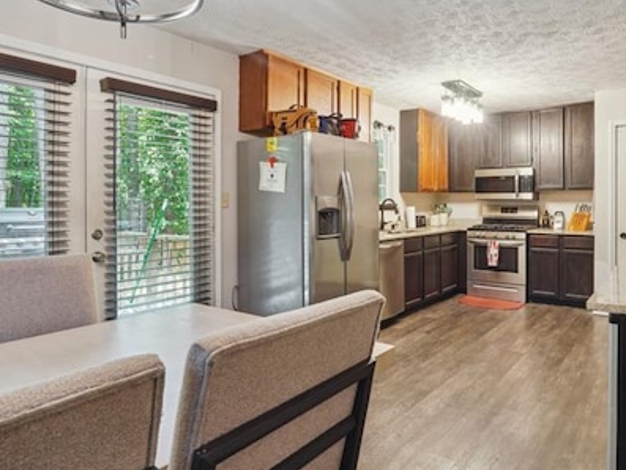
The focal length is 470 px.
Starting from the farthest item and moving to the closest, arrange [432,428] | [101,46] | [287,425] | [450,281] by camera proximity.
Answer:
[450,281]
[101,46]
[432,428]
[287,425]

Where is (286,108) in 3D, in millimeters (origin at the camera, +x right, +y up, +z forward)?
(-195, 993, 3668)

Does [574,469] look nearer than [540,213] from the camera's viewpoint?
Yes

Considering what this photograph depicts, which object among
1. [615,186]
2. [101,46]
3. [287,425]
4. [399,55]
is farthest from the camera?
[615,186]

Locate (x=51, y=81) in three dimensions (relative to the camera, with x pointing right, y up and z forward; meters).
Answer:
(-1.42, 0.85, 2.73)

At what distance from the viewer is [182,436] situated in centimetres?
77

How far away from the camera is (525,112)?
5.29 meters

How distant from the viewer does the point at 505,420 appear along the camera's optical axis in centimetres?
249

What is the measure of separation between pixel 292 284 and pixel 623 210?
3.50 m

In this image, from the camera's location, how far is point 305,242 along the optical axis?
3.29 metres

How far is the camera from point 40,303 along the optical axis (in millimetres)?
1924

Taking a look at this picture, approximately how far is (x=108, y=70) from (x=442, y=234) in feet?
12.4

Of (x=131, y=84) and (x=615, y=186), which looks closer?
(x=131, y=84)

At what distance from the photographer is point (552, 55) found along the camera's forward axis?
3.36 metres

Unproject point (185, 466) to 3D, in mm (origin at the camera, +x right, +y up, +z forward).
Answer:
(-193, -357, 783)

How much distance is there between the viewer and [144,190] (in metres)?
3.17

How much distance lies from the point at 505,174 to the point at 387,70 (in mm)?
2403

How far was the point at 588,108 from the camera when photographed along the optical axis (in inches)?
190

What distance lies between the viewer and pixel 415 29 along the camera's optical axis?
293 cm

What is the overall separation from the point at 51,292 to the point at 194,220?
1.56 m

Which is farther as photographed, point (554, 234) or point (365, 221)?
point (554, 234)

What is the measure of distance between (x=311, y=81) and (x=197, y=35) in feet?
3.33

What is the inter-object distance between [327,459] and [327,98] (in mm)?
3427
